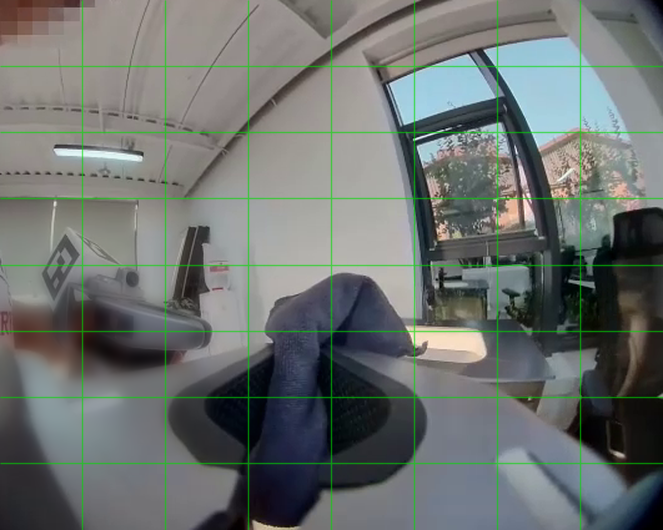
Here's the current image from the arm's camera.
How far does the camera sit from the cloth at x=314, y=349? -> 0.10 meters
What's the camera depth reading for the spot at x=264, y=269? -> 1.80 meters
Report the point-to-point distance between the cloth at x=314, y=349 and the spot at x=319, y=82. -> 2.02 meters
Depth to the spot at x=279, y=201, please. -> 1.62 meters
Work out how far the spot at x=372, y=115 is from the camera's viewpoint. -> 1.05 meters
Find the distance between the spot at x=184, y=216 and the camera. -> 3.20 meters
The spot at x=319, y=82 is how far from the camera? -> 1.26 meters
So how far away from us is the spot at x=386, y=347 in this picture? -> 0.11 meters
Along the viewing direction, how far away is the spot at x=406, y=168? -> 1.14 meters
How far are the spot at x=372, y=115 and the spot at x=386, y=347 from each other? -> 1.43 meters
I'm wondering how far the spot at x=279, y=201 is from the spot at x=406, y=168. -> 1.09 meters
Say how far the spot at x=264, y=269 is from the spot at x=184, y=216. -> 3.00 meters
